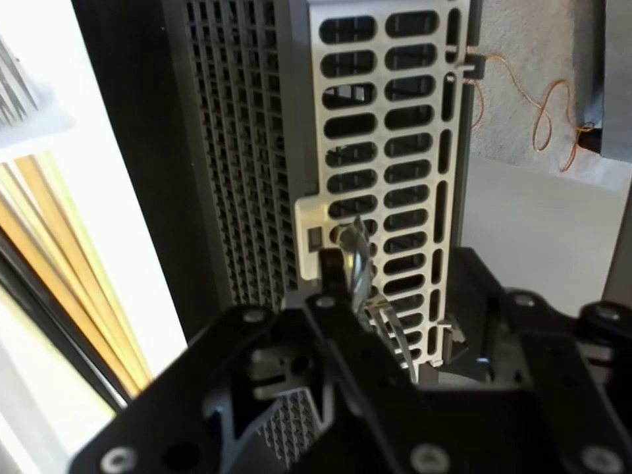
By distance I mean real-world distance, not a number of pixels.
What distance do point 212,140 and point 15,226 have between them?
4.31 inches

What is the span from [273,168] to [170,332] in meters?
0.132

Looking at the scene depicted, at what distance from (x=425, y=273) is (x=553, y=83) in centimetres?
203.6

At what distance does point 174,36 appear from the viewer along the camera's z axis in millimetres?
262

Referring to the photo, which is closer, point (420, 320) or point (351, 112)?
point (351, 112)

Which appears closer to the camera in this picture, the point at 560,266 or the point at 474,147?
the point at 560,266

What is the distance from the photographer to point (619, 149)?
2.153 m

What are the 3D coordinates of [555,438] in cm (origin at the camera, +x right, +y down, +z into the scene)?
(3.6, 3.1, 7.4)

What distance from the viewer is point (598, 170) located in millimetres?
2529

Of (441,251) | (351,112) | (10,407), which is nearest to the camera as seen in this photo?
(351,112)

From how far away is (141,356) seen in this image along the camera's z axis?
32.1 cm

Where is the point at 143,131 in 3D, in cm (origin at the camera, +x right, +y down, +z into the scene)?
(-10.0, -6.1, 28.0)

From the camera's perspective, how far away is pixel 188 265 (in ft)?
1.079

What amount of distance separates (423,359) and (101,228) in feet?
0.633

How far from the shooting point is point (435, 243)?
0.763 feet

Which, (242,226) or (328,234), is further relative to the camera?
(242,226)

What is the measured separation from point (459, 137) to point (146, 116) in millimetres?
176

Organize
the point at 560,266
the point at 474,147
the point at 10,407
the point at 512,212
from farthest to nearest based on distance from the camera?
the point at 474,147 → the point at 512,212 → the point at 560,266 → the point at 10,407

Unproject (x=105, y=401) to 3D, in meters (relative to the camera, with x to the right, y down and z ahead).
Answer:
(-0.138, 0.108, 0.316)

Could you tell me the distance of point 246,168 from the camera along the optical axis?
24.3cm

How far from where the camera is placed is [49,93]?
0.745ft

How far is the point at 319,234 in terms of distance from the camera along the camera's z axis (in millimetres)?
212

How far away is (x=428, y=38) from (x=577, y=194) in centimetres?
104.8
